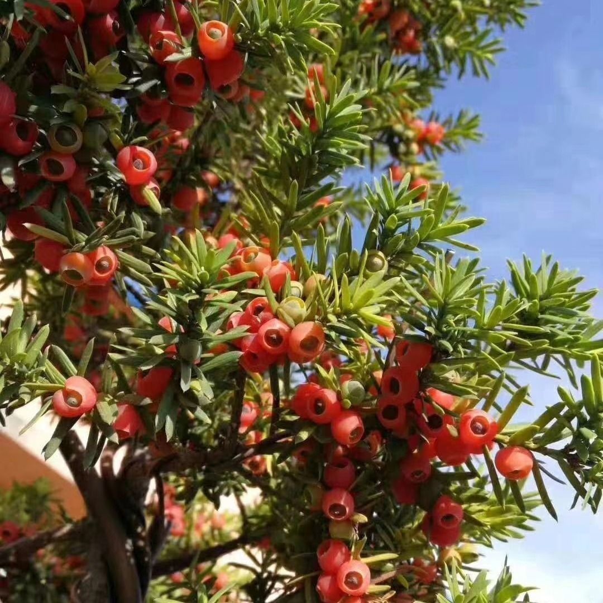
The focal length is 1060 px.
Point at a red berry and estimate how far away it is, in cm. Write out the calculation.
Pixel: (186, 81)
Opposite edges: (185, 106), (186, 58)
Size in pixels = √((186 - 185)² + (106 - 58)²) = 48 px
Physical size ≈ 1.2 cm
Depth = focal length × physical size / size in pixels = 1060 × 1.2 / 48 = 26.5 cm
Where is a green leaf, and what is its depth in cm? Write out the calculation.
Pixel: (58, 436)
Opposite edges: (44, 458), (75, 416)
Size in pixels = √((75 - 44)² + (458 - 416)²) = 52 px
Physical size ≈ 1.2 cm
Depth = focal length × physical size / size in pixels = 1060 × 1.2 / 52 = 24.5 cm
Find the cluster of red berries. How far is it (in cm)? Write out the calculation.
Pixel: (273, 337)
Opposite edges: (226, 327), (323, 348)
Size in pixels = √((323 - 226)² + (348 - 327)²) = 99 px
Physical size ≈ 2.4 cm
Depth = focal length × physical size / size in pixels = 1060 × 2.4 / 99 = 25.7 cm
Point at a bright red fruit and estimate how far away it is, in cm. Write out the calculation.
Pixel: (75, 398)
Opposite edges: (54, 411), (92, 386)
Size in pixels = √((92 - 54)² + (411 - 386)²) = 45 px
Physical size ≈ 1.1 cm
Depth = focal length × physical size / size in pixels = 1060 × 1.1 / 45 = 25.9 cm
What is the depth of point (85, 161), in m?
0.271
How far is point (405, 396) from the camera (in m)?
0.262
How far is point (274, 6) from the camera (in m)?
0.265
